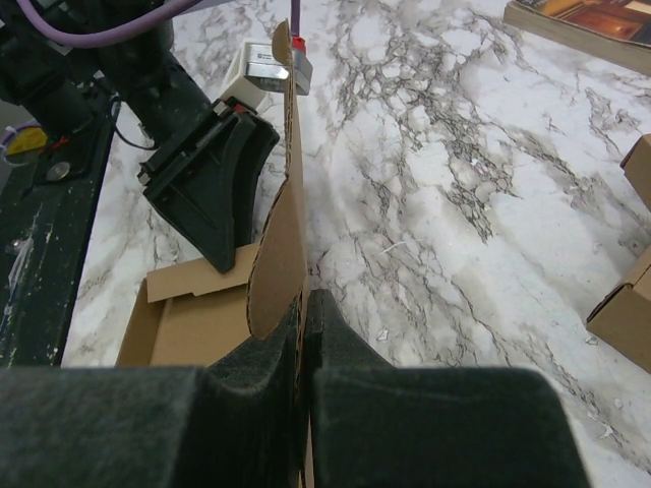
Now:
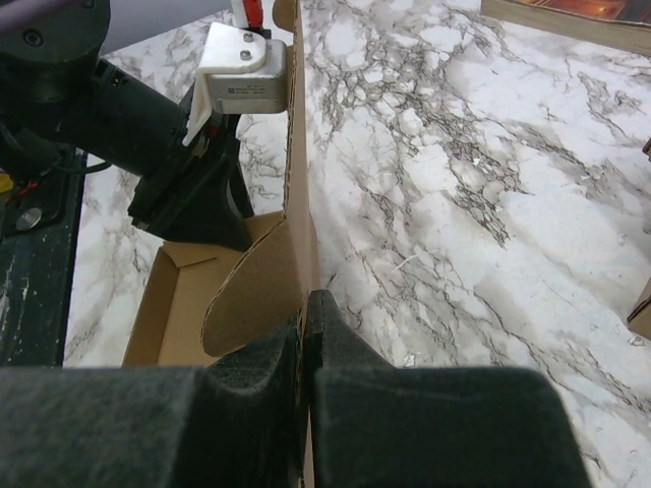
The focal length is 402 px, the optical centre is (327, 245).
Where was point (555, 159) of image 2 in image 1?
[549, 167]
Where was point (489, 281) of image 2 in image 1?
[467, 272]
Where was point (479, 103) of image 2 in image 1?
[486, 107]
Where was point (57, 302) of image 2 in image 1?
[75, 248]
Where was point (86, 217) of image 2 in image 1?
[110, 175]
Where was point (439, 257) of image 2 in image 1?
[425, 246]
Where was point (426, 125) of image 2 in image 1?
[433, 123]
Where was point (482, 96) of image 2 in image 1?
[491, 100]
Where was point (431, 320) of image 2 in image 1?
[408, 301]
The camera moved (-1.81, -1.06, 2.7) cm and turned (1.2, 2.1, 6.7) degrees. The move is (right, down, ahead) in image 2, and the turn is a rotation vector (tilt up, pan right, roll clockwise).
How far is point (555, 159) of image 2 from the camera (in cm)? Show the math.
Match in image 1: (549, 167)
Lens distortion: small
With the camera's turn undone = (549, 167) rotated by (-1.2, -2.1, -6.7) degrees = (519, 153)
Disparity in x = 519 - 555 = -36 px
Pixels from centre = 519 - 327 = 192 px
Depth = (focal length × move right - pixels from centre × move ahead) / disparity = (402 × (-1.81) - 192 × 2.7) / (-36) = (-727.62 - 518.4) / (-36) = -1246.02 / (-36) = 34.6 cm
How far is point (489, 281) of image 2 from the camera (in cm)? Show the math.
Match in image 1: (467, 272)
Lens distortion: small
With the camera's turn undone = (467, 272) rotated by (-1.2, -2.1, -6.7) degrees = (454, 265)
Disparity in x = 454 - 489 = -35 px
Pixels from centre = 454 - 327 = 127 px
Depth = (focal length × move right - pixels from centre × move ahead) / disparity = (402 × (-1.81) - 127 × 2.7) / (-35) = (-727.62 - 342.9) / (-35) = -1070.52 / (-35) = 30.6 cm
